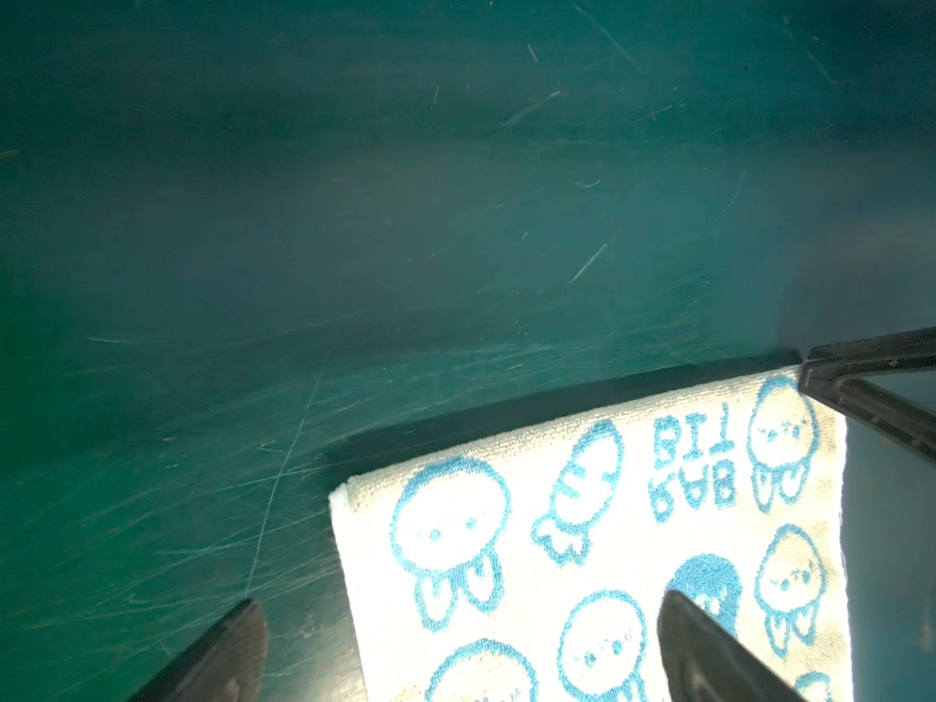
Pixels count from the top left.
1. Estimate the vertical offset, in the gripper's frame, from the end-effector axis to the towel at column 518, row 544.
53 mm down
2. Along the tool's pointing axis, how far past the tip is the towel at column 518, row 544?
~57 mm
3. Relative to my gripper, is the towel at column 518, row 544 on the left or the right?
right
